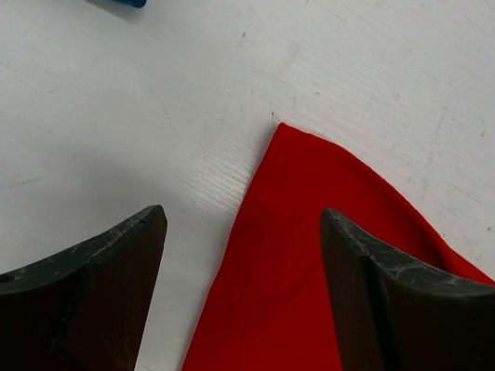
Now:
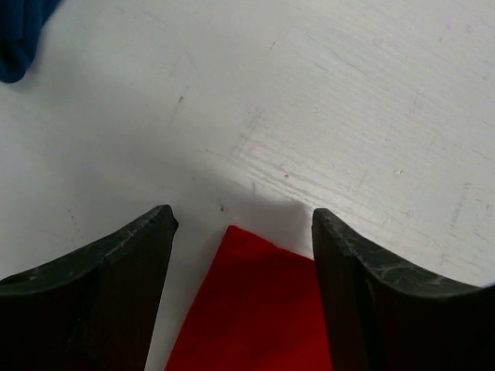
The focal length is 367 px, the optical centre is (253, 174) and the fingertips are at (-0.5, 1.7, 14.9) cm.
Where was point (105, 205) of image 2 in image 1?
[190, 106]
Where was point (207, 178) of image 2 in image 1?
[262, 90]
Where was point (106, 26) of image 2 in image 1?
out of view
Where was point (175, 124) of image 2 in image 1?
[239, 52]
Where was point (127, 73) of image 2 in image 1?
[206, 15]
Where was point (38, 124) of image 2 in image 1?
[143, 46]
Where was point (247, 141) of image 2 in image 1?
[289, 67]
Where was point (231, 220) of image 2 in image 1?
[281, 120]
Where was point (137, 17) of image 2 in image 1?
out of view
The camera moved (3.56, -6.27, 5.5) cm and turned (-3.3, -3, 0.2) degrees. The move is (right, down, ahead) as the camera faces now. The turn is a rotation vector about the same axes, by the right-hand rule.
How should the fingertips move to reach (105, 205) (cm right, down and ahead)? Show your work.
In image 1: (190, 106)
Lens distortion: small
With the camera's turn undone = (190, 106) rotated by (3.3, 3, -0.2) degrees = (209, 85)
Shift in y = 85 - 205 = -120 px
Pixels from centre = 85 - 174 = -89 px
Depth = (focal length * move down - pixels from centre * move ahead) / shift = (367 * (-6.27) - (-89) * 5.5) / (-120) = (-2301.09 - (-489.5)) / (-120) = -1811.59 / (-120) = 15.1 cm
Right of the camera = (x - centre x) * depth / focal length = (105 - 253) * 15.1 / 367 = -6.1 cm
Down from the camera = (y - centre y) * depth / focal length = (205 - 174) * 15.1 / 367 = 1.3 cm
Offset = (right, down, depth) - fingertips = (-6.1, 1.3, 15.1) - (-0.5, 1.7, 14.9) = (-5.6, -0.4, 0.2) cm
Between the fingers? no
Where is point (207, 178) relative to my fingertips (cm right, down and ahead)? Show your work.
In image 1: (262, 90)
Lens distortion: small
With the camera's turn undone = (262, 90) rotated by (3.3, 3, -0.2) degrees = (281, 67)
Shift in y = 67 - 178 = -111 px
Pixels from centre = 67 - 174 = -107 px
Depth = (focal length * move down - pixels from centre * move ahead) / shift = (367 * (-6.27) - (-107) * 5.5) / (-111) = (-2301.09 - (-588.5)) / (-111) = -1712.59 / (-111) = 15.4 cm
Right of the camera = (x - centre x) * depth / focal length = (207 - 253) * 15.4 / 367 = -1.9 cm
Down from the camera = (y - centre y) * depth / focal length = (178 - 174) * 15.4 / 367 = 0.2 cm
Offset = (right, down, depth) - fingertips = (-1.9, 0.2, 15.4) - (-0.5, 1.7, 14.9) = (-1.4, -1.5, 0.5) cm
Between the fingers? maybe
